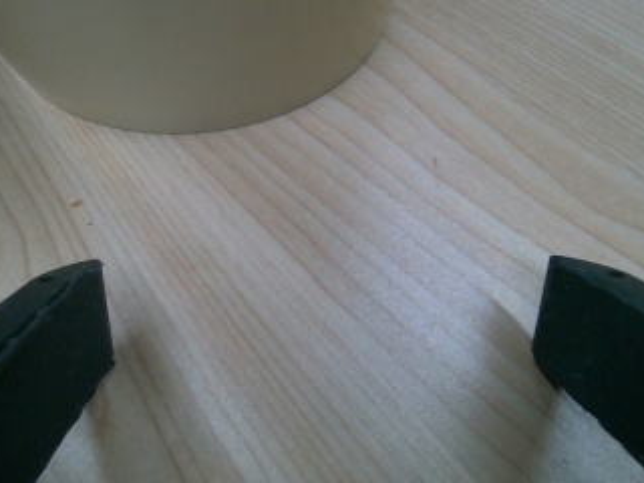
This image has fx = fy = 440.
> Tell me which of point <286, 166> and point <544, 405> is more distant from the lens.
point <286, 166>
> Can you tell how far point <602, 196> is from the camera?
12.0 centimeters
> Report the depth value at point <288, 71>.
11.2 centimeters
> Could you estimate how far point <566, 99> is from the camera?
13.5 centimeters
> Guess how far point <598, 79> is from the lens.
14.0 centimeters
